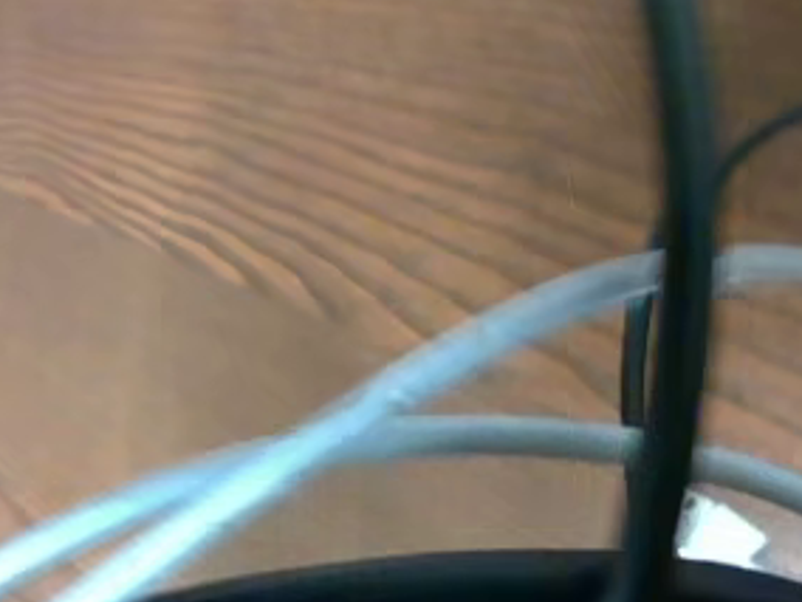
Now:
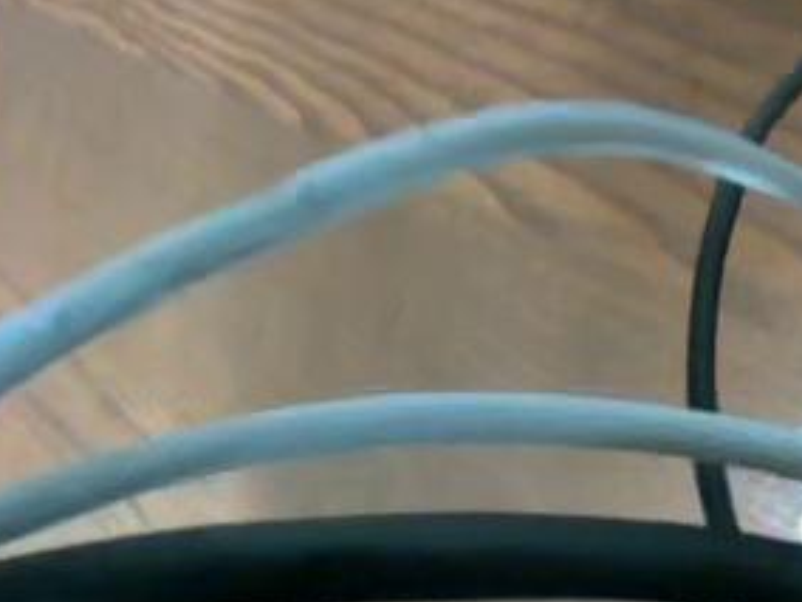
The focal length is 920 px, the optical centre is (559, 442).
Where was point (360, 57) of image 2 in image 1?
[299, 223]
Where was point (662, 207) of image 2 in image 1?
[591, 356]
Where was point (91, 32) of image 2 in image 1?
[35, 201]
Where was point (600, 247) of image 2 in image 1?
[531, 390]
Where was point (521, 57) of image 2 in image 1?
[448, 223]
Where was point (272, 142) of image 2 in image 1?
[219, 303]
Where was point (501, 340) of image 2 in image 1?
[444, 479]
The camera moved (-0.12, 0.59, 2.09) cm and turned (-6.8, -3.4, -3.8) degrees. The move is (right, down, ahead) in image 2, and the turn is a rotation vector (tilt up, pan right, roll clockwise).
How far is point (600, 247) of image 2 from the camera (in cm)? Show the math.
Match in image 1: (531, 390)
Lens distortion: small
With the camera's turn undone = (531, 390) rotated by (6.8, 3.4, 3.8) degrees = (593, 279)
Parallax in y = 279 - 247 = 32 px
Pixels from centre = 279 - 442 = -163 px
Depth = (focal length * move down - pixels from centre * move ahead) / parallax = (920 * 0.59 - (-163) * 2.09) / 32 = (542.8 - (-340.67)) / 32 = 883.47 / 32 = 27.6 cm
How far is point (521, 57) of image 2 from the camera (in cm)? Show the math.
Match in image 1: (448, 223)
Lens distortion: small
With the camera's turn undone = (448, 223) rotated by (6.8, 3.4, 3.8) degrees = (519, 100)
Parallax in y = 100 - 57 = 43 px
Pixels from centre = 100 - 442 = -342 px
Depth = (focal length * move down - pixels from centre * move ahead) / parallax = (920 * 0.59 - (-342) * 2.09) / 43 = (542.8 - (-714.78)) / 43 = 1257.58 / 43 = 29.2 cm
